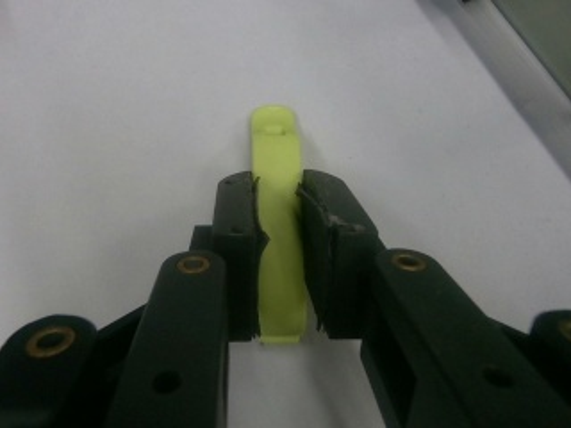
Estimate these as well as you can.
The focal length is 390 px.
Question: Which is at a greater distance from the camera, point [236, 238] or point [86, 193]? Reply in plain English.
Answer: Point [86, 193], by depth.

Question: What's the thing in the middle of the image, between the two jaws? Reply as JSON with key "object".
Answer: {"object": "narrow yellow-green plastic piece, possibly a clip"}

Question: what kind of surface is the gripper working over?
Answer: plain whitish flat surface

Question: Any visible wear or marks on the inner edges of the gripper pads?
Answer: Yes, the inner edges of the black pads look torn and ragged.

